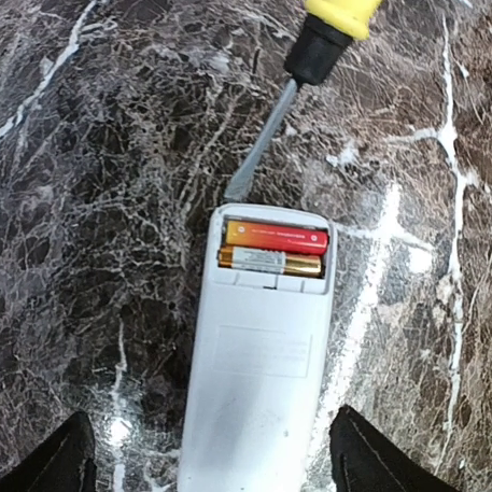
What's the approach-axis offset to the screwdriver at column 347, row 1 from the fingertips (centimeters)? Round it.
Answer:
3 centimeters.
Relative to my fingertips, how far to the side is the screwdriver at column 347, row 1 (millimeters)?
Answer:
34 millimeters right.
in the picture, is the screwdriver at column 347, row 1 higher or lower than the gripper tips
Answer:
Higher.
